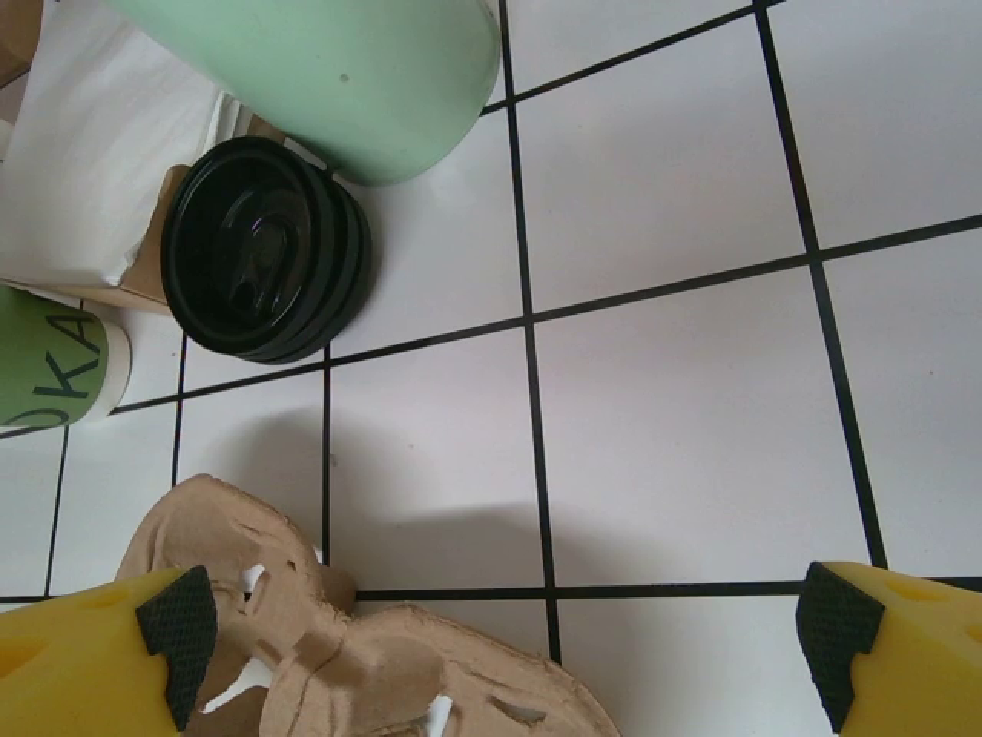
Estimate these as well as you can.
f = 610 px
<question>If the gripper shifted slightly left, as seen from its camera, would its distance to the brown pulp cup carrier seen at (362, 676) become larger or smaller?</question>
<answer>smaller</answer>
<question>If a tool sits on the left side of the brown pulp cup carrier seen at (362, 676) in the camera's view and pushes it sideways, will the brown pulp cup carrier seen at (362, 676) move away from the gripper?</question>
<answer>no</answer>
